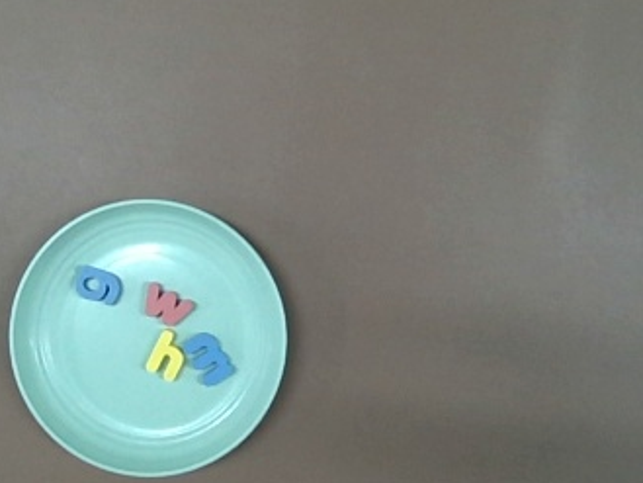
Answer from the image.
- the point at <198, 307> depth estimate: 56cm.
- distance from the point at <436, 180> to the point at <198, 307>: 20cm.
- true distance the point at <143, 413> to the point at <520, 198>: 32cm.
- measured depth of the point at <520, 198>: 58cm.
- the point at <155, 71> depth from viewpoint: 56cm.
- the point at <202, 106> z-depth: 56cm.
